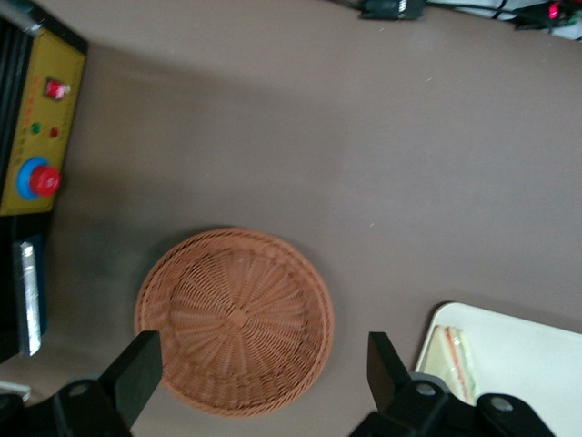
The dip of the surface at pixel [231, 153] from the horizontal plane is 0 deg.
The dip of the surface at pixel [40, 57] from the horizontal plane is 88 deg.
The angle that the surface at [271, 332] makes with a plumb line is 89 deg.
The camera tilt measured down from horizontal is 83 deg.
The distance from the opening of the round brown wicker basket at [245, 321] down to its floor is 1.6 inches.
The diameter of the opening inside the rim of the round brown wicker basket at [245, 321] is 10.7 inches.
